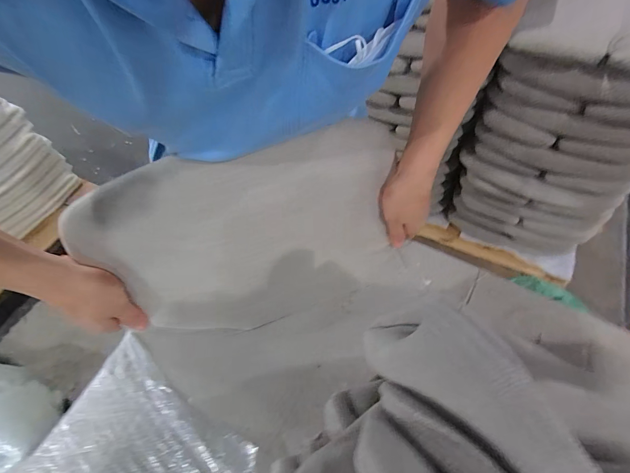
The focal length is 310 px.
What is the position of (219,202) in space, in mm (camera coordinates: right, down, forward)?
(-122, -44, 392)

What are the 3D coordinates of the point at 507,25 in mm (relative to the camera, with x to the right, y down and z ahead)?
(200, -219, 318)

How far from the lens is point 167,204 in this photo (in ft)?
1.24

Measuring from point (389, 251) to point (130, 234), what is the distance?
0.35 meters

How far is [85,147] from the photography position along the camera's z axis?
1.79 meters

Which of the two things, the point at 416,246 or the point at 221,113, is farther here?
the point at 416,246

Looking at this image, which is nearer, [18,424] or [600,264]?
[18,424]

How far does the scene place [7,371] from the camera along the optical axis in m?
1.06

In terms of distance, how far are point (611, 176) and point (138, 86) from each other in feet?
3.35

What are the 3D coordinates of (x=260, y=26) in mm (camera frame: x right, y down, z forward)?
(-36, -137, 199)

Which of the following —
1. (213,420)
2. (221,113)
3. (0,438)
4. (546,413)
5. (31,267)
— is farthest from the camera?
(0,438)

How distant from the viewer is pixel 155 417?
0.39 m

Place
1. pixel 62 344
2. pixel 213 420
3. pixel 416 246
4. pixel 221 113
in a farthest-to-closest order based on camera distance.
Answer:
pixel 62 344 > pixel 416 246 > pixel 213 420 > pixel 221 113

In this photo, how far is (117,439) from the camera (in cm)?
38.1

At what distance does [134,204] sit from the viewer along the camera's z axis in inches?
14.39

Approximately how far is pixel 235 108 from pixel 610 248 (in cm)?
167.1

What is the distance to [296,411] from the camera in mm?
387

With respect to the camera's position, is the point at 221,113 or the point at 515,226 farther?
the point at 515,226

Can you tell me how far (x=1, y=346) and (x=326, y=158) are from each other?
1650 mm

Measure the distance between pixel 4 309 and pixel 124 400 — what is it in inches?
54.71

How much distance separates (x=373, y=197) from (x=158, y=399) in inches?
15.45

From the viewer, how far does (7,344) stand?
48.31 inches

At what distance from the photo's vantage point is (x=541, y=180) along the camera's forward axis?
0.88 meters
